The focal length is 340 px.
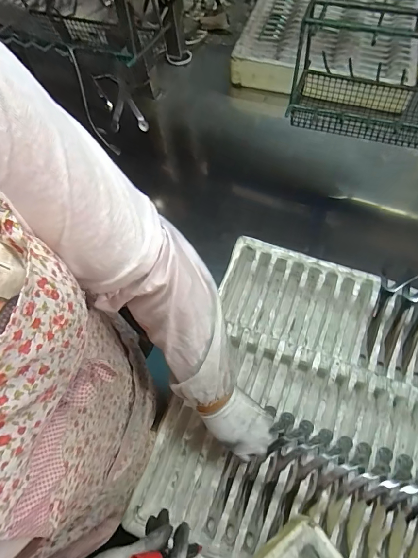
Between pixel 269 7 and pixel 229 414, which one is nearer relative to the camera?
pixel 229 414

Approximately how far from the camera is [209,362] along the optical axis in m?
0.413

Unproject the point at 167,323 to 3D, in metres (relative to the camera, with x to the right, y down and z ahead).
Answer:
(-0.039, 0.048, 0.370)

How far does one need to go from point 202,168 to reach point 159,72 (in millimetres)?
326

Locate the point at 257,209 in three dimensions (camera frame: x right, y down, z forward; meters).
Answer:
(0.203, -0.274, 1.342)

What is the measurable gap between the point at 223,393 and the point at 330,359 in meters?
0.243

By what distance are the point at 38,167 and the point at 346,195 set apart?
1.060m

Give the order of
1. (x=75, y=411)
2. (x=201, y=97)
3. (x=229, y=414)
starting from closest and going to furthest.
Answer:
(x=75, y=411) → (x=229, y=414) → (x=201, y=97)

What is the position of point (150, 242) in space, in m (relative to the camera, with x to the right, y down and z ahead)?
(-0.050, -0.032, 0.321)

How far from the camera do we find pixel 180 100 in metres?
1.160

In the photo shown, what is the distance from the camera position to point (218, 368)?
0.424 m

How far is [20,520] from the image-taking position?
0.790 ft

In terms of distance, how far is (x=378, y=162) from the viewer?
3.139 ft

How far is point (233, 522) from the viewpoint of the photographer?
1.865 ft

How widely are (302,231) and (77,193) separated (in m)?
1.195

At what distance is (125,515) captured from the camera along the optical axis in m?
0.552

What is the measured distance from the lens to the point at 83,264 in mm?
304

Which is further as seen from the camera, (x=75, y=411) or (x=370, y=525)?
(x=370, y=525)

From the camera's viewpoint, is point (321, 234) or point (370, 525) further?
point (321, 234)

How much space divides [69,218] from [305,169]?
3.216 feet

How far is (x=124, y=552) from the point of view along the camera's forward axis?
1.271ft

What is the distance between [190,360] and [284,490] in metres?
0.316

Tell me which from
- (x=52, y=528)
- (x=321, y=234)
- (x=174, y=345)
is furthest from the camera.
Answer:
(x=321, y=234)
